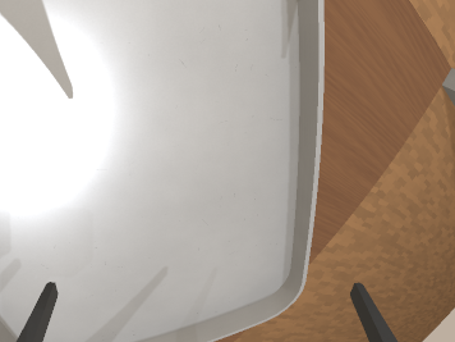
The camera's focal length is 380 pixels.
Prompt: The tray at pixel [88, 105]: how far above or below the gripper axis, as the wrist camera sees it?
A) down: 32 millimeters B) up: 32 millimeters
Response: B

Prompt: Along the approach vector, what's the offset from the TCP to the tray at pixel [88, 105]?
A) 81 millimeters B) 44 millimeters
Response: A

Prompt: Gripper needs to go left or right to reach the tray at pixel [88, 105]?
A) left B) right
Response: A

